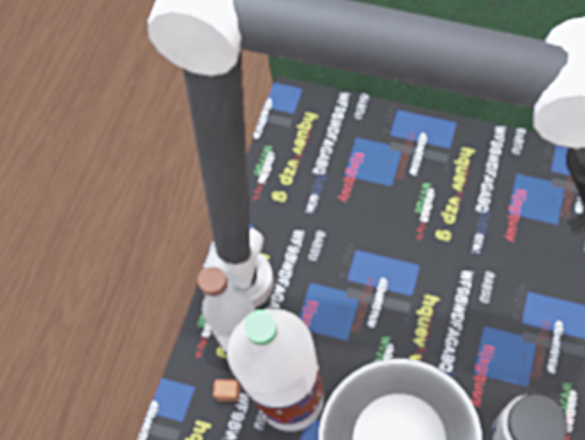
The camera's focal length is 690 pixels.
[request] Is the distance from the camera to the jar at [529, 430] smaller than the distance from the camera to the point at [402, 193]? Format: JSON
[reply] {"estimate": true}
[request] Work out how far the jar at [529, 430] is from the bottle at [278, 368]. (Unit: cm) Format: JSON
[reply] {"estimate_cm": 32.5}
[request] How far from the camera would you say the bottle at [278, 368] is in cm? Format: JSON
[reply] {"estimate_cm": 67.7}
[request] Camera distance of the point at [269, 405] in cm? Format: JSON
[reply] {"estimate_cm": 76.3}
